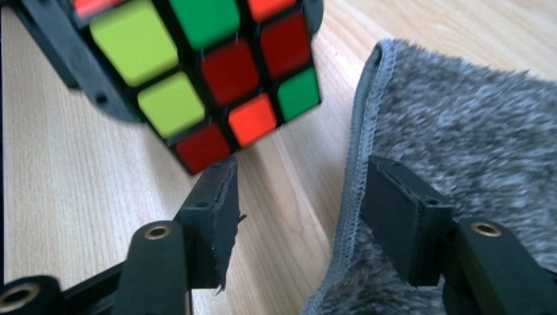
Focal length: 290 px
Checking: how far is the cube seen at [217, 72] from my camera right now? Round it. 0.09 m
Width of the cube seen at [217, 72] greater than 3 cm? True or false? False
